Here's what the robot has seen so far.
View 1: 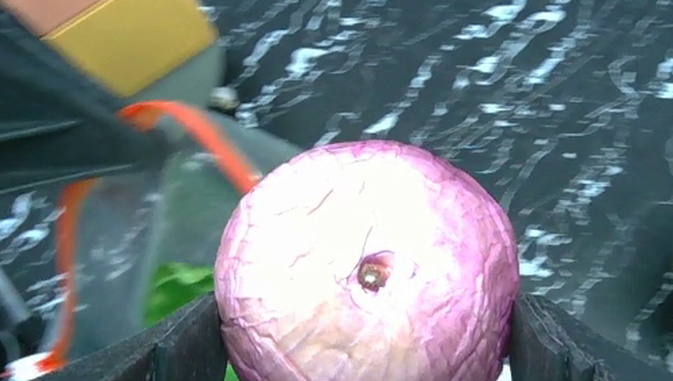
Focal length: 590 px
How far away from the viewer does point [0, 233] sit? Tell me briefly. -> Close to 65.5 cm.
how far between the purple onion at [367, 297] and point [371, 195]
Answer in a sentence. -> The distance is about 2.3 cm.
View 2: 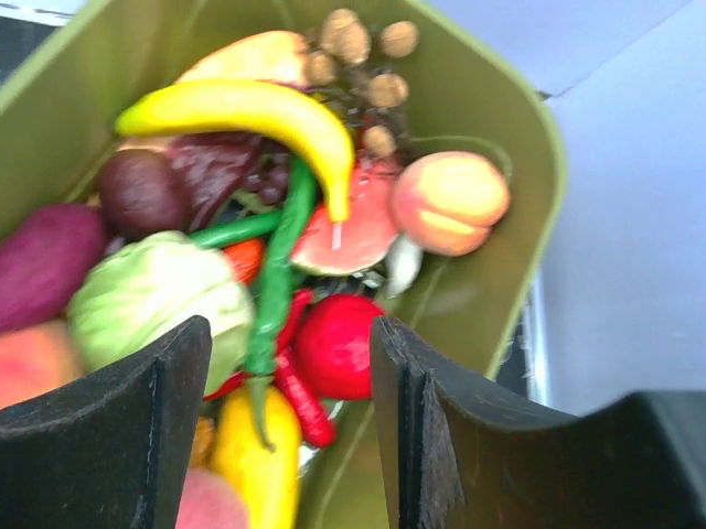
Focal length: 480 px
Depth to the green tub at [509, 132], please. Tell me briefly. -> Estimated at 33.1 cm.
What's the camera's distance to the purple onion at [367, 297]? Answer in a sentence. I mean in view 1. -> The depth is 12.1 cm.
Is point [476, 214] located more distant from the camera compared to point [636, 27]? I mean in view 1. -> no
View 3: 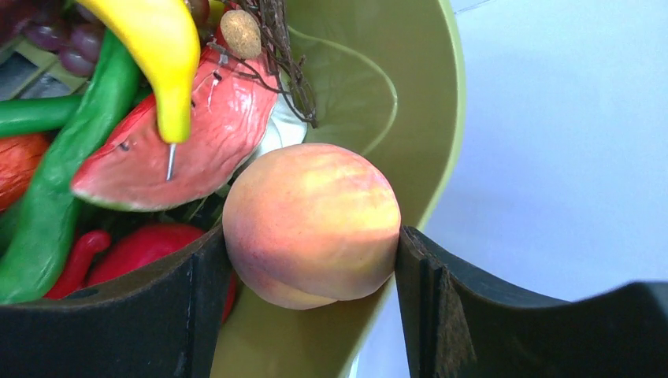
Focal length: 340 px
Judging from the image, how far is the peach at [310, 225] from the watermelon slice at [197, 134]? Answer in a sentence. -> I get 10.3 cm.
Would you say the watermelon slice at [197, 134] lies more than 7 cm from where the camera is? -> yes
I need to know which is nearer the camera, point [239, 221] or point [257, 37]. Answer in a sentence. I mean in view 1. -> Pretty sure it's point [239, 221].
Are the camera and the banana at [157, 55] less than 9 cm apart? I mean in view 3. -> no
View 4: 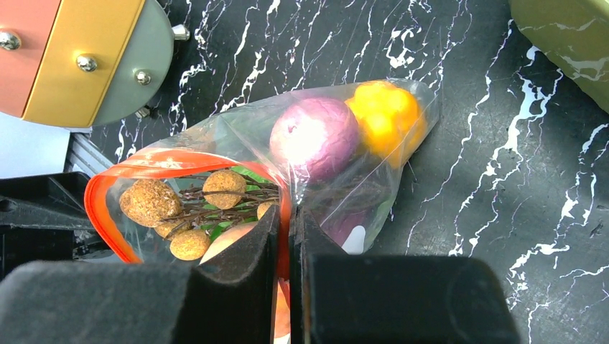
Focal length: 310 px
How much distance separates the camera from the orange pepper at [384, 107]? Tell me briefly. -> About 23.5 cm.
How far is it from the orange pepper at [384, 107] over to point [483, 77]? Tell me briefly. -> Straight line: 12.8 cm.
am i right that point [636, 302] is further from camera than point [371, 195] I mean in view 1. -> yes
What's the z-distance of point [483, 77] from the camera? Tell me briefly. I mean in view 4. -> 29.0 cm, roughly.
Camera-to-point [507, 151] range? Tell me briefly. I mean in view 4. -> Somewhere near 28.2 cm.
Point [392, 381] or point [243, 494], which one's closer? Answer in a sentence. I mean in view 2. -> That would be point [392, 381].
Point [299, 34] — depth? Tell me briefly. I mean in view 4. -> Looks like 39.2 cm.
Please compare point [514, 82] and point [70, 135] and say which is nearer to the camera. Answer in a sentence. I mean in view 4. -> Point [514, 82] is nearer the lens.
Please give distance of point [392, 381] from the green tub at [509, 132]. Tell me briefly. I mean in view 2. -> About 26.7 cm apart.
